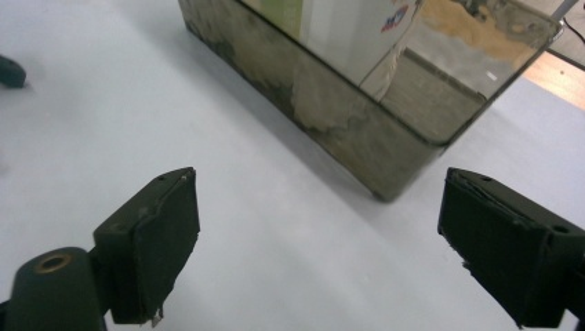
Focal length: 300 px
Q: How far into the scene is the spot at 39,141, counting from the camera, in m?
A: 0.225 m
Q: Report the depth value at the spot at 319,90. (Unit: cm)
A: 18.5 cm
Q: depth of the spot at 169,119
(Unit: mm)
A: 239 mm
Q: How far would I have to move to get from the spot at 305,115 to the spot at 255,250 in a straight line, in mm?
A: 100 mm
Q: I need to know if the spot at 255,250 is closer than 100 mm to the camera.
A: no
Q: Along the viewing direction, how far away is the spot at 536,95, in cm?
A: 26.8 cm
